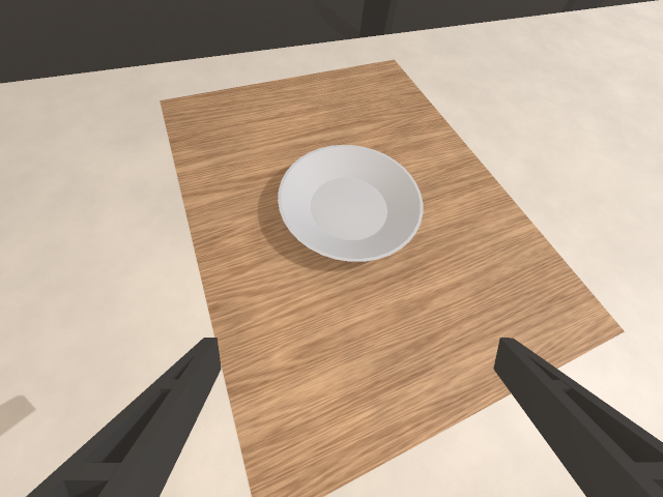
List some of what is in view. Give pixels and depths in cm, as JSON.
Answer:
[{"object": "plate", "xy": [350, 203], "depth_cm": 31.6}]

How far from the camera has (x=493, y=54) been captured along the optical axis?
489 millimetres

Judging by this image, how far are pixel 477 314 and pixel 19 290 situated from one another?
1.307 ft

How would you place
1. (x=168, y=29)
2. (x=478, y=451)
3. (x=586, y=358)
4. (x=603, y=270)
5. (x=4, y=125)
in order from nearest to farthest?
(x=478, y=451)
(x=586, y=358)
(x=603, y=270)
(x=4, y=125)
(x=168, y=29)

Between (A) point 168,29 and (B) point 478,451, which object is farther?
(A) point 168,29

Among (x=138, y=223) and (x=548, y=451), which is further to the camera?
(x=138, y=223)

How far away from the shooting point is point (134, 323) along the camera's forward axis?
246mm

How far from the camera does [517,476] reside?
214mm

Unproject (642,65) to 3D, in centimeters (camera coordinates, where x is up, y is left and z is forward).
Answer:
(31.0, -52.9, 50.6)

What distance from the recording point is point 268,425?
21.8cm

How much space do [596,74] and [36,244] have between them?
2.563 feet

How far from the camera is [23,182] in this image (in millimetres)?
304

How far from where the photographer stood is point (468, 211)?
0.33 metres

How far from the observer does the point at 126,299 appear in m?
0.26

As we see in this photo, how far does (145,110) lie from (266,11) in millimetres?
1920

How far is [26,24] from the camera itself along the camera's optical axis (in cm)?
156.7

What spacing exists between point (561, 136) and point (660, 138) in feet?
0.48

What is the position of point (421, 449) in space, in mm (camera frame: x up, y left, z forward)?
(-148, -66, 218)
